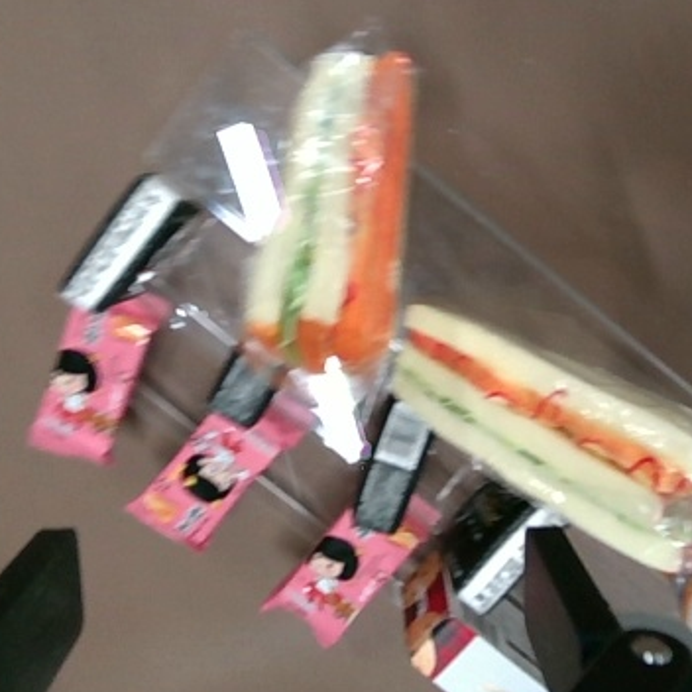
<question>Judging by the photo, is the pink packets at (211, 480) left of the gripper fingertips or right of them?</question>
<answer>left</answer>
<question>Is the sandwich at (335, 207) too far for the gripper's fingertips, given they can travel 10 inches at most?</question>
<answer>no</answer>
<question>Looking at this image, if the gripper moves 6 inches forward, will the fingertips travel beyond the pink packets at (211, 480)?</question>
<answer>no</answer>
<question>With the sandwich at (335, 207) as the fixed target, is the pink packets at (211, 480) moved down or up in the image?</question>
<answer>up</answer>
